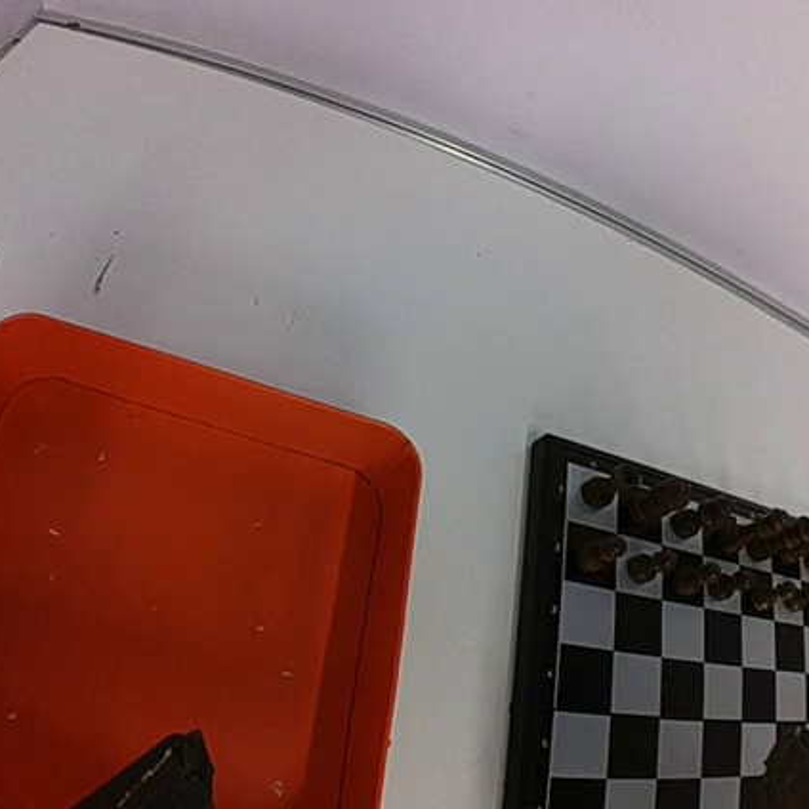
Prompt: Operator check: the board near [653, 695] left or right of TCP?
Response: Right.

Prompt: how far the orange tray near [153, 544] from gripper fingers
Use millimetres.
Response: 207 mm.

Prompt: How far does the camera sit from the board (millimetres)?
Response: 310 mm.

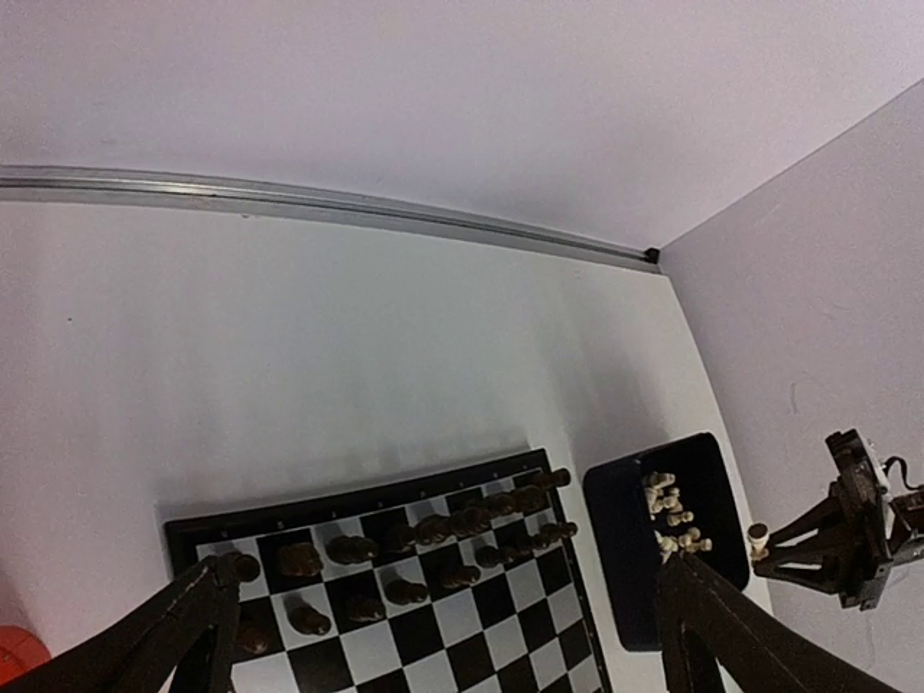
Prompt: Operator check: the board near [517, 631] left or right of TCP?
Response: Right.

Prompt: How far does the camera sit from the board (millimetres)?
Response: 292 mm.

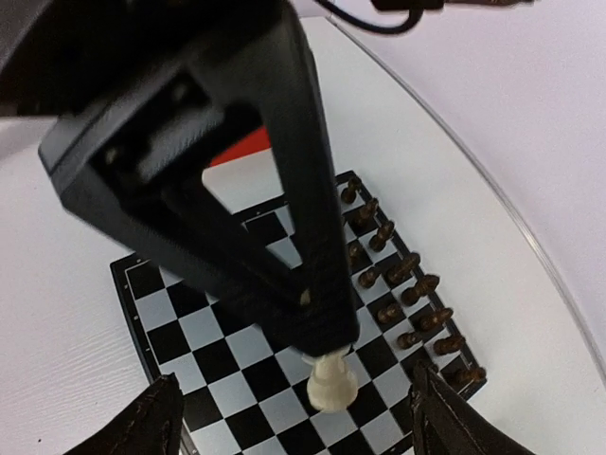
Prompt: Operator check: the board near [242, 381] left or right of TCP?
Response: Left.

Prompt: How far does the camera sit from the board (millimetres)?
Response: 249 mm.

